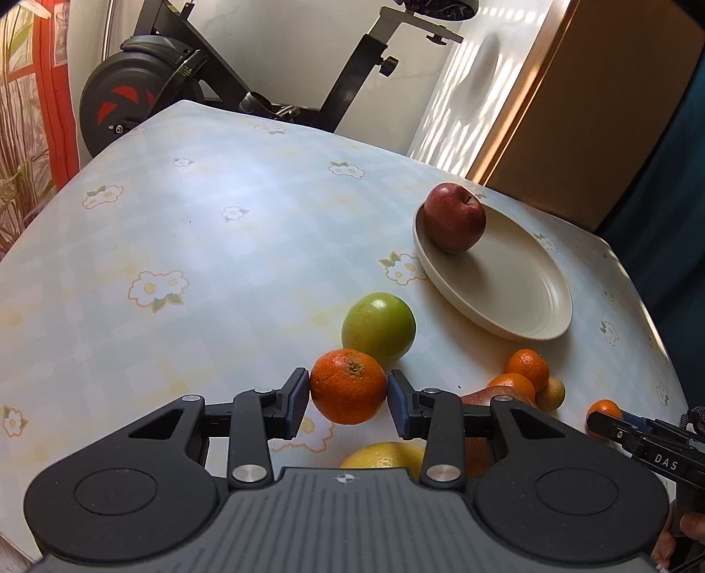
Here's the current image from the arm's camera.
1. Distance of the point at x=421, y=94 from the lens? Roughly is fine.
About 91cm.
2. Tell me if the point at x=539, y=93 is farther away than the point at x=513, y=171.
No.
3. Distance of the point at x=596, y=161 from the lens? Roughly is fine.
About 44cm.
